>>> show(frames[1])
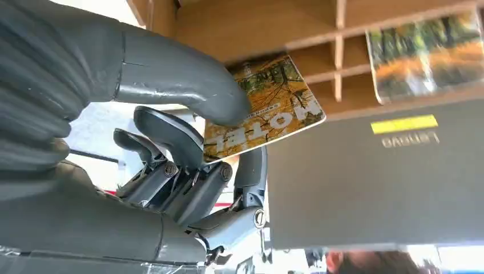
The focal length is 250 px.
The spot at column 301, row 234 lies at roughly 273 mm from the camera.
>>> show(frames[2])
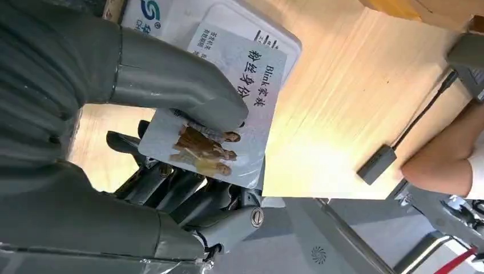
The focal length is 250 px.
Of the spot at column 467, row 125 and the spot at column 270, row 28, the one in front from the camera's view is the spot at column 270, row 28.
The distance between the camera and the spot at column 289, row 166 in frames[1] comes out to 327 mm.
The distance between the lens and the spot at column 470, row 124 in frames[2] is 508 mm.
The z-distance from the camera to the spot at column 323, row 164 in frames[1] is 313 mm.
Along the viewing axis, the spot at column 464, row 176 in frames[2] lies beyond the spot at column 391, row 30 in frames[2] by 188 mm.
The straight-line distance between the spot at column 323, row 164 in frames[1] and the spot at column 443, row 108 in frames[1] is 167 mm.
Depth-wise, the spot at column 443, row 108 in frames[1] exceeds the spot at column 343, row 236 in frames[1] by 50 mm.
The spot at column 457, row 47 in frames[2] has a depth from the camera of 353 mm.
